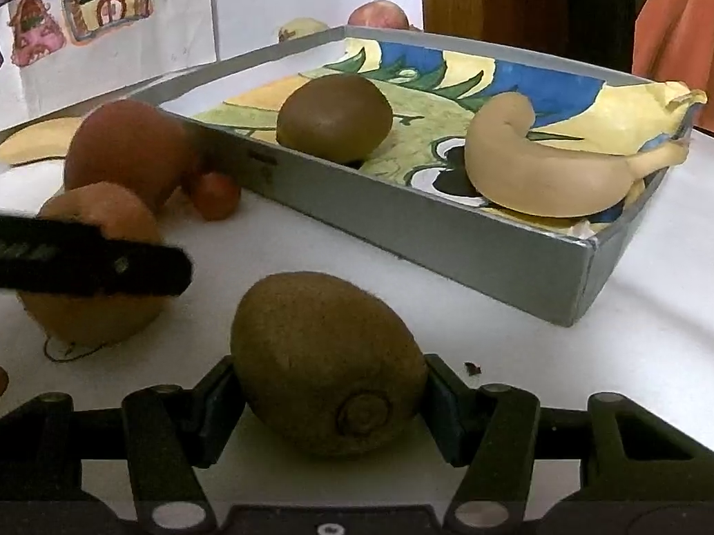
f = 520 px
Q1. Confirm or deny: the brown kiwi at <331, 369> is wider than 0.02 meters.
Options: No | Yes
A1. Yes

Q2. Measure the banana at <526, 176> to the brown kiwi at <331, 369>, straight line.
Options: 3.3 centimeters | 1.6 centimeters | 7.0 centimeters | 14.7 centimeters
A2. 14.7 centimeters

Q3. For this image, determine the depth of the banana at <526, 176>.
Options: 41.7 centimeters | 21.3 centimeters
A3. 21.3 centimeters

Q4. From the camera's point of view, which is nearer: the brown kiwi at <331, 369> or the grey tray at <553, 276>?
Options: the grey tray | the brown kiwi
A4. the brown kiwi

